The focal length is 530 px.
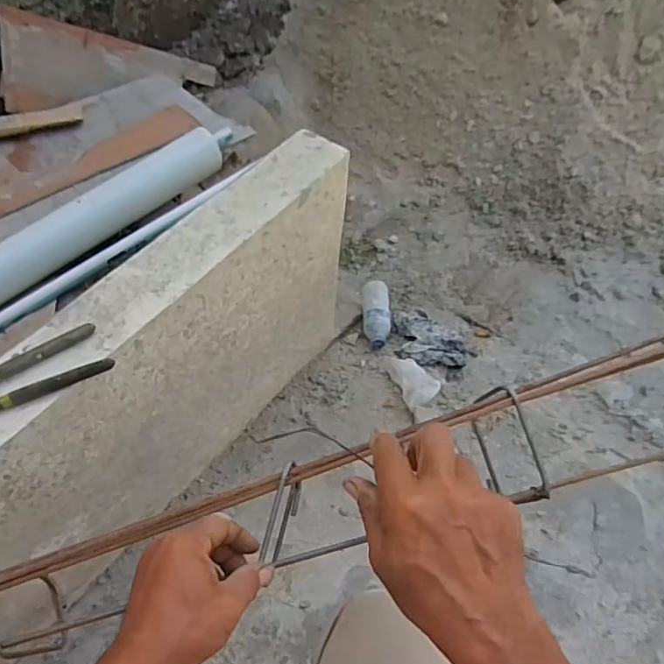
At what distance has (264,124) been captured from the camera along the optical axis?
155.5 centimetres

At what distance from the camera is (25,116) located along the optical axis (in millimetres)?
1182

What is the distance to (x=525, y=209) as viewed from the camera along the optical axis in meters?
1.527

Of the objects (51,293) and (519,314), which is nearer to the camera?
(51,293)

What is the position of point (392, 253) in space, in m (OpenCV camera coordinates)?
(0.138, -0.178, 1.409)

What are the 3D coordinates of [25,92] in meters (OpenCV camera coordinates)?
(-0.690, -0.521, 1.215)

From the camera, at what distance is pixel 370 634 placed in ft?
1.816

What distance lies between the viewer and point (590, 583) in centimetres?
89.2

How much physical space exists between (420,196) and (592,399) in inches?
26.31

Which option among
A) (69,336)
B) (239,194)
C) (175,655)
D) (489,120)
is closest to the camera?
(175,655)

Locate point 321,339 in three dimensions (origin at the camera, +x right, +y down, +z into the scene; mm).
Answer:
(-29, 25, 1110)

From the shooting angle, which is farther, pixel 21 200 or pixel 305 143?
pixel 21 200

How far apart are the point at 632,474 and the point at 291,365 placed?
70.5 cm

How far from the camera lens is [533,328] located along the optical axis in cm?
133.1

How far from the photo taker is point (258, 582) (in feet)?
1.246

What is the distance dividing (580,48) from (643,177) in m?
0.361

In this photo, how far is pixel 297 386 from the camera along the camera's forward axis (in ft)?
3.478

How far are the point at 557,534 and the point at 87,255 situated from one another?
0.981m

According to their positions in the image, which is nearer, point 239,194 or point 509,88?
point 239,194

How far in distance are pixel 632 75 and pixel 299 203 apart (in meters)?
1.283

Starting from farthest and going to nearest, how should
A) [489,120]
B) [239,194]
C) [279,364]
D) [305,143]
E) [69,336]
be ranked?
[489,120]
[279,364]
[305,143]
[239,194]
[69,336]

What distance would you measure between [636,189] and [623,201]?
0.044m

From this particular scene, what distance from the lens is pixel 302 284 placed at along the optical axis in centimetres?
91.5
